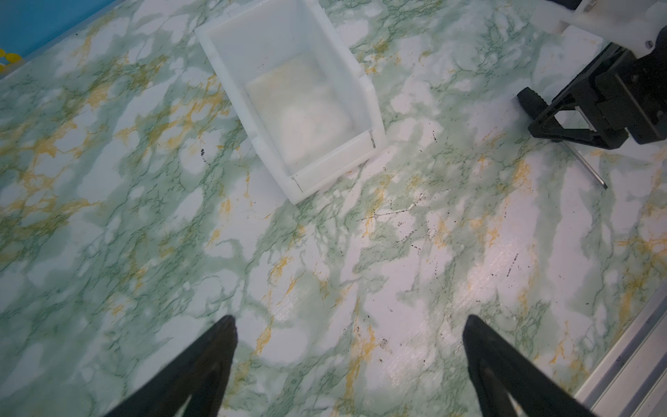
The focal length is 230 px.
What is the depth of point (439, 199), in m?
0.277
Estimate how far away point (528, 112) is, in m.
0.291
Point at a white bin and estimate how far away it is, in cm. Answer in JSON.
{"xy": [297, 86], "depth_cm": 30.6}
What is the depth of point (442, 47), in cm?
31.7
